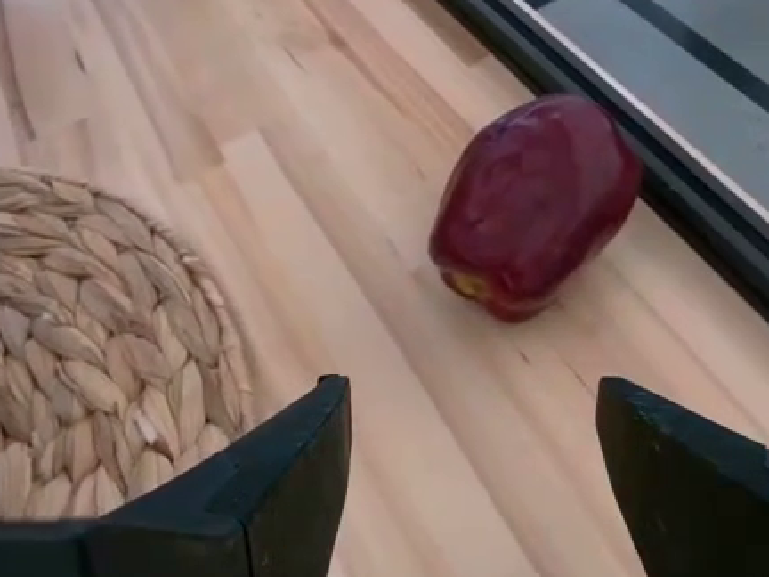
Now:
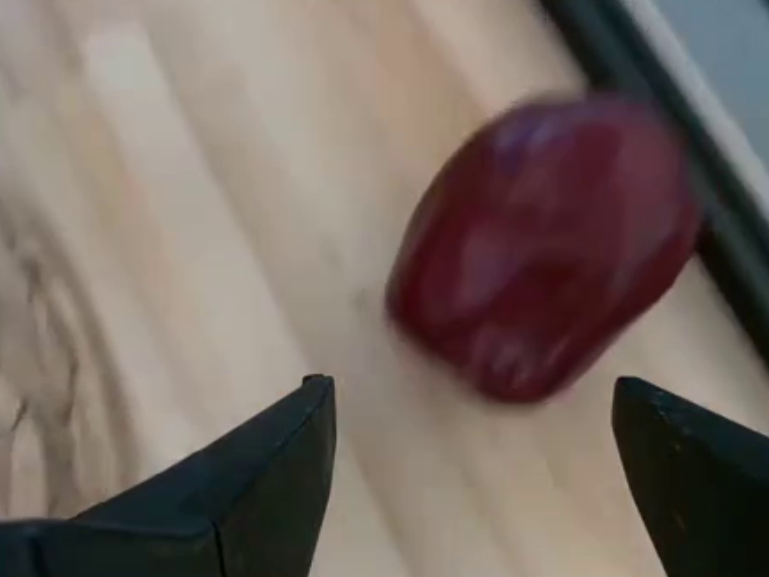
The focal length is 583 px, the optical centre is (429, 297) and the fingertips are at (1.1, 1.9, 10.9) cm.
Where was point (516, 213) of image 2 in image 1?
[506, 170]
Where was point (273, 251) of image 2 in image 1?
[351, 251]
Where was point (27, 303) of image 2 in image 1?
[190, 294]
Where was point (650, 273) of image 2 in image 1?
[609, 202]
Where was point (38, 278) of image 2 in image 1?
[195, 279]
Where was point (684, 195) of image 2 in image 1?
[621, 144]
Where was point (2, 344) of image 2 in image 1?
[175, 319]
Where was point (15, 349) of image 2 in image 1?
[183, 322]
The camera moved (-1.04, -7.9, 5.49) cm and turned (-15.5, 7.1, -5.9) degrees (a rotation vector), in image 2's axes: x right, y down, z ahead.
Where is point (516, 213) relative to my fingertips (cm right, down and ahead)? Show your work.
In image 1: (506, 170)
Lens distortion: small
Without the rotation = (506, 170) rotated by (15.5, -7.1, 5.9) degrees = (459, -2)
Parallax in y = -2 - 213 = -215 px
Pixels from centre = -2 - 297 = -299 px
Depth = (focal length × move down - pixels from centre × move ahead) / parallax = (583 × (-7.9) - (-299) × 5.49) / (-215) = (-4605.7 - (-1641.51)) / (-215) = -2964.19 / (-215) = 13.8 cm
Right of the camera = (x - centre x) × depth / focal length = (516 - 429) × 13.8 / 583 = 2.1 cm
Down from the camera = (y - centre y) × depth / focal length = (213 - 297) × 13.8 / 583 = -2.0 cm
Offset = (right, down, depth) - fingertips = (2.1, -2.0, 13.8) - (1.1, 1.9, 10.9) = (1.0, -3.9, 2.9) cm
Would the fingertips close on that exact spot? no
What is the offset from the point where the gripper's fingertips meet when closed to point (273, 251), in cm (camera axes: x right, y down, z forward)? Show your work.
In image 1: (351, 251)
Lens distortion: small
Without the rotation = (351, 251) rotated by (15.5, -7.1, 5.9) degrees = (282, 69)
Parallax in y = 69 - 251 = -182 px
Pixels from centre = 69 - 297 = -228 px
Depth = (focal length × move down - pixels from centre × move ahead) / parallax = (583 × (-7.9) - (-228) × 5.49) / (-182) = (-4605.7 - (-1251.72)) / (-182) = -3353.98 / (-182) = 18.4 cm
Right of the camera = (x - centre x) × depth / focal length = (273 - 429) × 18.4 / 583 = -4.9 cm
Down from the camera = (y - centre y) × depth / focal length = (251 - 297) × 18.4 / 583 = -1.5 cm
Offset = (right, down, depth) - fingertips = (-4.9, -1.5, 18.4) - (1.1, 1.9, 10.9) = (-6.0, -3.4, 7.5) cm
Would the fingertips close on that exact spot? no
